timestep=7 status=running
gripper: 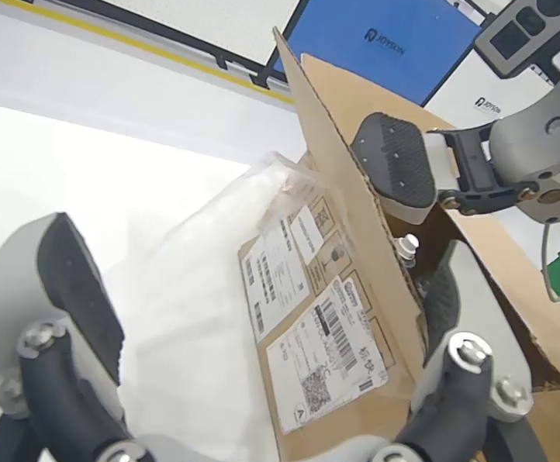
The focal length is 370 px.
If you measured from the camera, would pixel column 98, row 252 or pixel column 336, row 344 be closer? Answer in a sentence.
The closer one is pixel column 336, row 344.
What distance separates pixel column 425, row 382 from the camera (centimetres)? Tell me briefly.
Somewhere near 8.5 cm.
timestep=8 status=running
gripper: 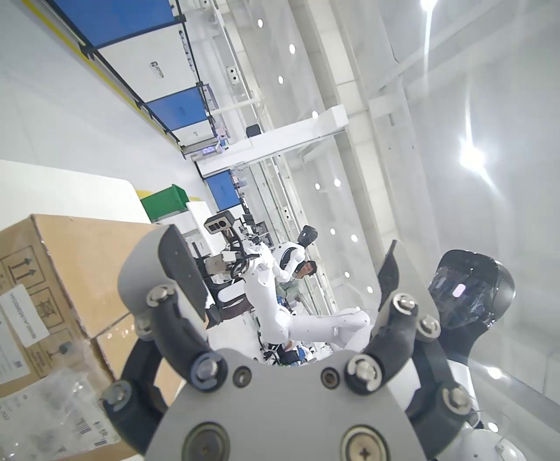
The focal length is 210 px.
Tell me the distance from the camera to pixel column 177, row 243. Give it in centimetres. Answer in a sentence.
It's roughly 10.2 cm from the lens.
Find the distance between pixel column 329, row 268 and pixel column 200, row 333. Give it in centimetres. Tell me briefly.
Close to 736.1 cm.
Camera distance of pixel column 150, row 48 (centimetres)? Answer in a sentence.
It's about 237.1 cm away.
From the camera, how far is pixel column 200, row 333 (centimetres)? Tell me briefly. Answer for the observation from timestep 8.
7.4 cm, roughly.
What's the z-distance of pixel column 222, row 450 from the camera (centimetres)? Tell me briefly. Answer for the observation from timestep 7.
Depth: 28.7 cm.
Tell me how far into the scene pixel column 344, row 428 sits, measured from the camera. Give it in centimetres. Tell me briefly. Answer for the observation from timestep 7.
Depth: 24.6 cm.
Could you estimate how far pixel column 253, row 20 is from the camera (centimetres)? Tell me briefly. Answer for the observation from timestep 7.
231.1 cm, roughly.
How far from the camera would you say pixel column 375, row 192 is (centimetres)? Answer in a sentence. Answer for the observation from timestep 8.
I'd say 532.6 cm.
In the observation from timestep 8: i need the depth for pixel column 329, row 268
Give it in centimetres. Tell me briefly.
Estimated at 716.3 cm.
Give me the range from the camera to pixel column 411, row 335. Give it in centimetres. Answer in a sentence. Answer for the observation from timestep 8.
I'd say 7.1 cm.
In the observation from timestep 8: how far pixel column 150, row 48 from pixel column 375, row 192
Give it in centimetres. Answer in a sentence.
It comes to 507.8 cm.
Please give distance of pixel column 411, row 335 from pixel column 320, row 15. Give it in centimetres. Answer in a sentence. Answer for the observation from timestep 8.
That's roughly 632.5 cm.
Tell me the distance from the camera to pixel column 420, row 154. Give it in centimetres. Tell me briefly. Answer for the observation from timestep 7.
18.3 cm.
